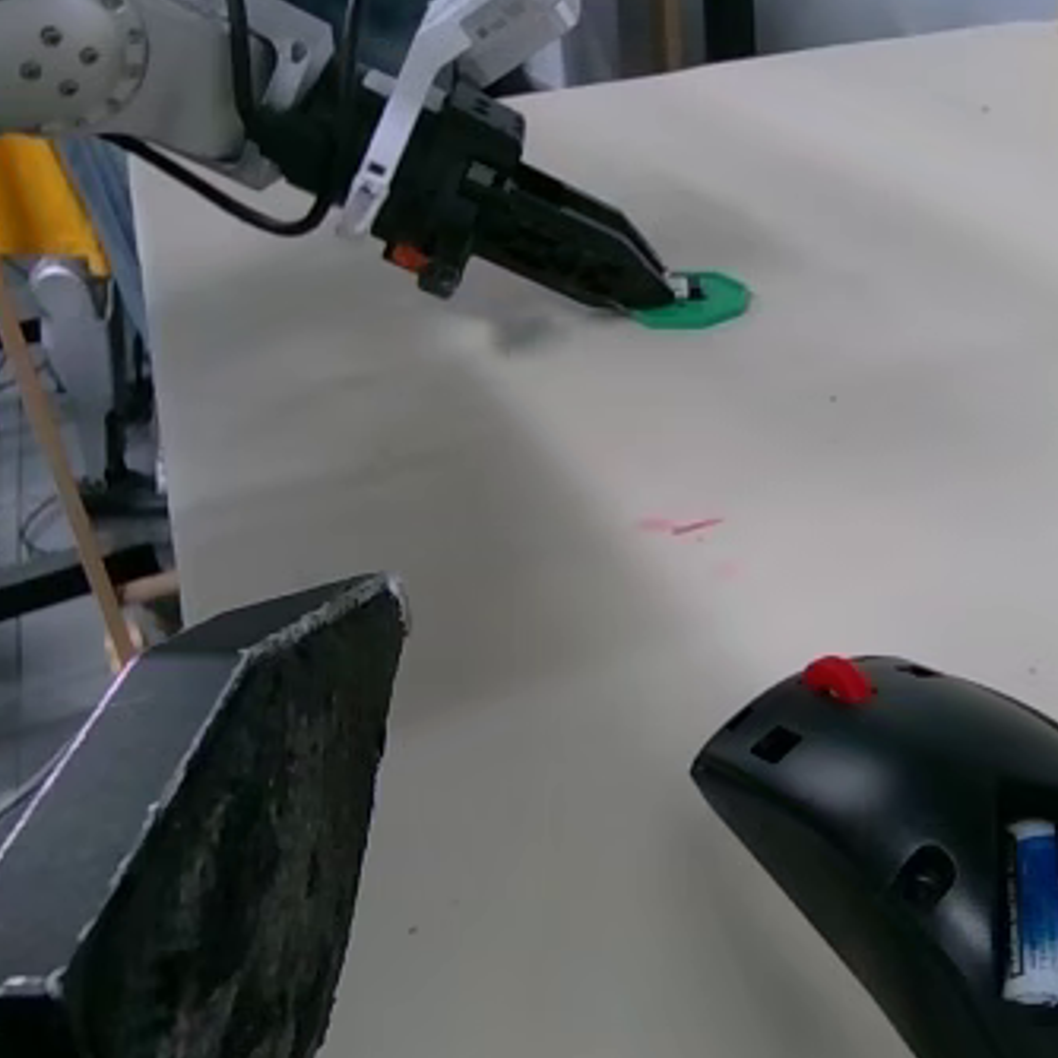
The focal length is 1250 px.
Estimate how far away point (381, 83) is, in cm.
42.8
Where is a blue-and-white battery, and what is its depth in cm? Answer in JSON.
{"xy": [1037, 910], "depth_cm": 19.5}
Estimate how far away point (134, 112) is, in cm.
40.5
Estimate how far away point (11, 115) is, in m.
0.38
